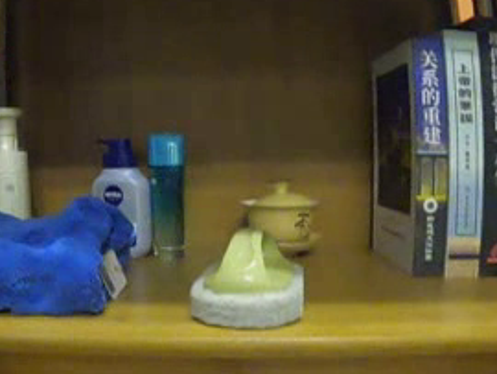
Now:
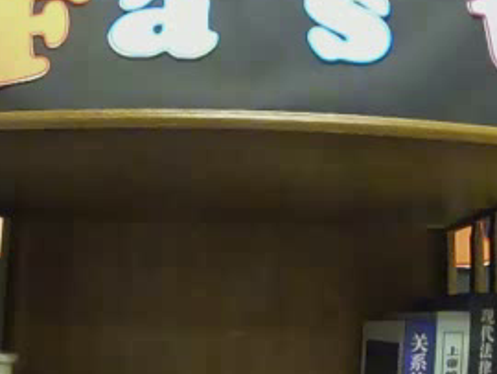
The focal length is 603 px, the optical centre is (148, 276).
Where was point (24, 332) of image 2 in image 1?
[27, 95]
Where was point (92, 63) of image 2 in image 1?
out of view
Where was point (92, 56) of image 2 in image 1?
out of view
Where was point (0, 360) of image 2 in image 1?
[4, 115]
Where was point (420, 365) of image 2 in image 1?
[432, 81]
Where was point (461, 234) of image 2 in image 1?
out of view
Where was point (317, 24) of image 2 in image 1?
out of view
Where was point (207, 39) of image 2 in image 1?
out of view
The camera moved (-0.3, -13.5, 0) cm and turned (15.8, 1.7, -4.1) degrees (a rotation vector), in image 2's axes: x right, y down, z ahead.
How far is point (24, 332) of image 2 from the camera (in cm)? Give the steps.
Same point in image 1: (27, 95)
Lens distortion: too large to triangulate
Depth by eye ≈ 74.9 cm
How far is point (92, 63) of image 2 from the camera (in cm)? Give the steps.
Same point in image 1: out of view, so can't triangulate
Depth by eye ≈ 141.1 cm
